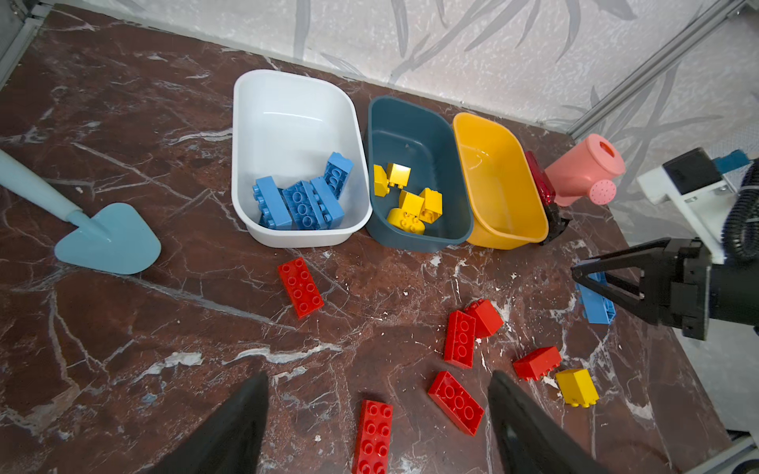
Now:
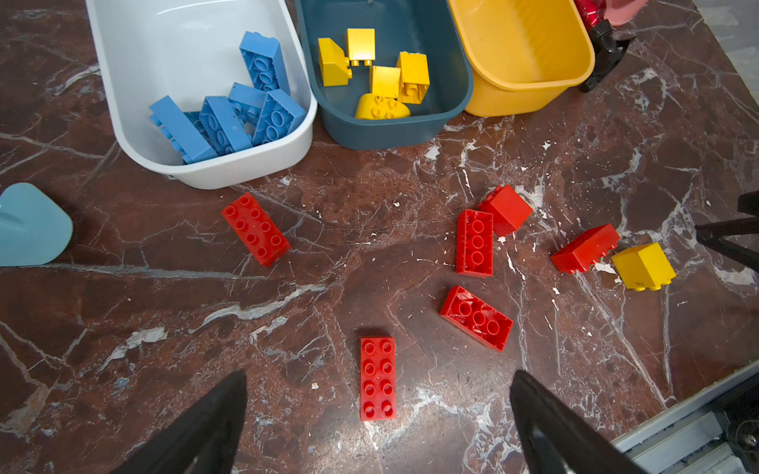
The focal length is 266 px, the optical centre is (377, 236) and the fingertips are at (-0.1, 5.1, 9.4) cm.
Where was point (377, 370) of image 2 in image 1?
[376, 432]
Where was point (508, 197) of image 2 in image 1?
[487, 309]
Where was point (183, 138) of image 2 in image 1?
[274, 208]
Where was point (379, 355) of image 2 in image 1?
[379, 418]
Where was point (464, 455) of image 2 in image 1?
out of view
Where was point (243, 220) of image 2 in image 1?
[295, 278]
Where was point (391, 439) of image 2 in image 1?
out of view
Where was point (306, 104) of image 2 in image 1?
[363, 208]
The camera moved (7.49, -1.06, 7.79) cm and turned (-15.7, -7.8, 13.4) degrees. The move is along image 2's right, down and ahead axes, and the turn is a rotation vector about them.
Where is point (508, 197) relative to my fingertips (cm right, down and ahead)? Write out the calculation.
Match in image 1: (487, 309)
Lens distortion: small
Corrected for the turn = (487, 309) rotated by (15.7, 7.8, -13.4) degrees = (535, 205)
Shift in x = 535 - 508 = 27 px
Pixels from centre = 535 - 377 = 158 px
Depth = (focal length * move right - pixels from centre * move ahead) / shift = (266 * 7.49 - 158 * 7.79) / 27 = (1992.34 - 1230.82) / 27 = 761.52 / 27 = 28.2 cm
Right of the camera: about 13.8 cm
Down from the camera: about -3.8 cm
Offset = (right, down, depth) - fingertips = (13.8, -3.8, 28.2) - (-0.1, 5.1, 9.4) = (13.9, -8.9, 18.8) cm
Is that point where the fingertips would close? no
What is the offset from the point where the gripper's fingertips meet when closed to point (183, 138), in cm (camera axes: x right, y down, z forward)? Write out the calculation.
Match in image 1: (274, 208)
Lens distortion: small
Corrected for the turn = (274, 208) rotated by (15.7, 7.8, -13.4) degrees = (297, 155)
Shift in x = 297 - 183 = 114 px
Pixels from centre = 297 - 377 = -80 px
Depth = (focal length * move right - pixels from centre * move ahead) / shift = (266 * 7.49 - (-80) * 7.79) / 114 = (1992.34 - (-623.2)) / 114 = 2615.54 / 114 = 22.9 cm
Right of the camera: about -16.7 cm
Down from the camera: about -7.9 cm
Offset = (right, down, depth) - fingertips = (-16.7, -7.9, 22.9) - (-0.1, 5.1, 9.4) = (-16.6, -13.0, 13.5) cm
Is that point where the fingertips would close? no
